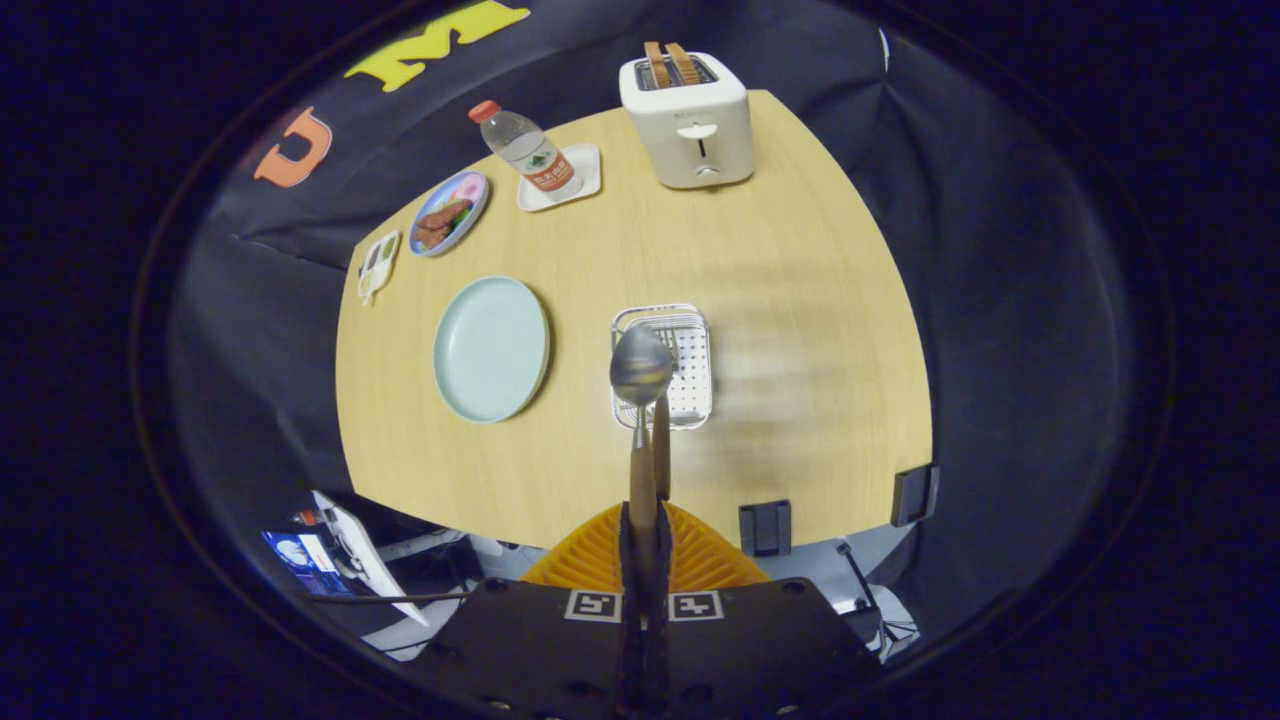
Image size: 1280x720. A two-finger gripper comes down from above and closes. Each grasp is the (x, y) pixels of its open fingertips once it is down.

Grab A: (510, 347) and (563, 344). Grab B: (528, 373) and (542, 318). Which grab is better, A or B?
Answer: A

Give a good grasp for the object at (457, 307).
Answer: [[508, 344], [562, 336]]

